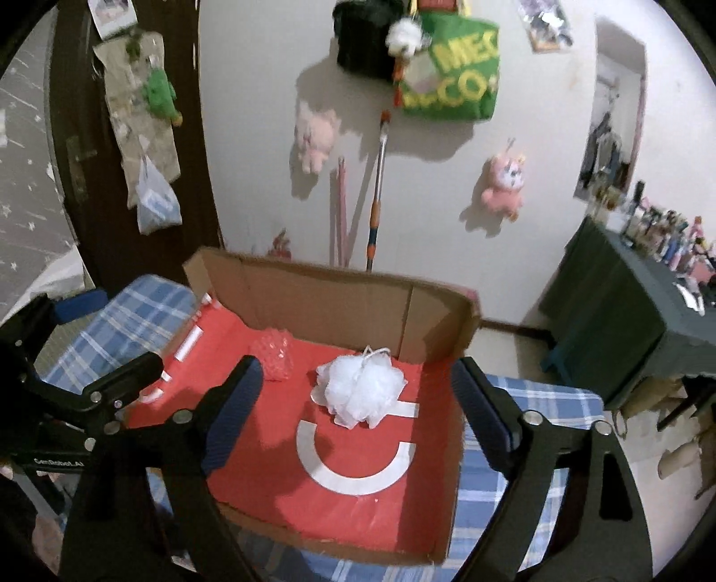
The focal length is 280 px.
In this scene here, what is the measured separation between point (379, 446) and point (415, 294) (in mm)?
178

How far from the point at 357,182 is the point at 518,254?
78.1cm

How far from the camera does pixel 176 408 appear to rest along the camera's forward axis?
0.895 feet

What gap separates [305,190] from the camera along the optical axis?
1.21m

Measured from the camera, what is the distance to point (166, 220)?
2.975 feet

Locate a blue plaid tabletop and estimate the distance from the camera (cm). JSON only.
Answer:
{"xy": [526, 403], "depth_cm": 30.6}

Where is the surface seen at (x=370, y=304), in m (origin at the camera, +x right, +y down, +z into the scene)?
(0.018, 0.022, 0.322)

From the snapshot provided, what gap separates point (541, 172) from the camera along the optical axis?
83.2 centimetres

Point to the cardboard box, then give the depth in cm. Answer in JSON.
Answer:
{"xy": [340, 309], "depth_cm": 34.0}

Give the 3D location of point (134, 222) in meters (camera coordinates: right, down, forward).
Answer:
(-0.944, -0.271, 0.875)

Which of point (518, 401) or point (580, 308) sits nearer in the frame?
point (518, 401)

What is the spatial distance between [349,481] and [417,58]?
97.0 cm

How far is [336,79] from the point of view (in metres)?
0.85

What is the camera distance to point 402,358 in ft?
1.19

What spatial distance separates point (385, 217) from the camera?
1.18m

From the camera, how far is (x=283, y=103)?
963mm

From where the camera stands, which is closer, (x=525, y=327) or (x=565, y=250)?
(x=565, y=250)

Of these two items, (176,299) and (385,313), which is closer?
(385,313)

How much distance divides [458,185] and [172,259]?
1.37 m
